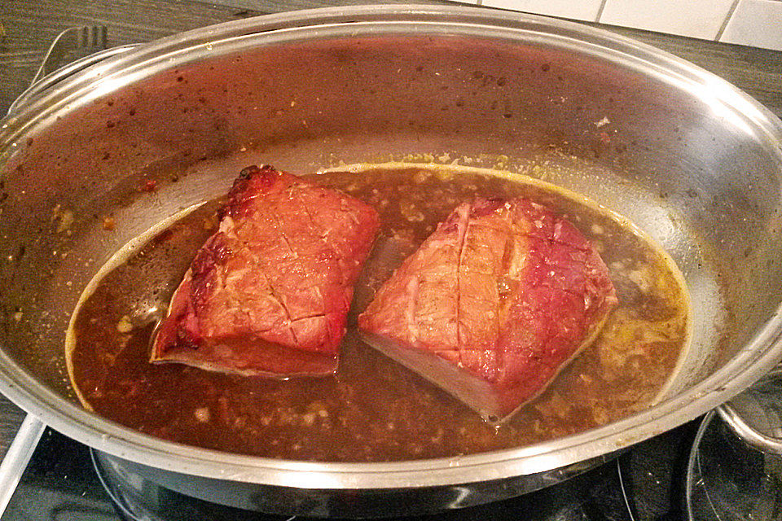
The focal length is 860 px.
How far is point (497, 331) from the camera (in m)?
0.398
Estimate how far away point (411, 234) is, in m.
0.485
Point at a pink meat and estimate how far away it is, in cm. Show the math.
Location: (493, 304)
Edges: (375, 348), (600, 262)
Apparent span = sqrt((600 - 375)^2 + (348 - 262)^2) = 241 px
Actual span ≈ 11.5 cm
Distance from the camera = focal length * actual span / apparent span = 860 * 11.5 / 241 = 41.0 cm
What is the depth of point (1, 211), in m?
0.425
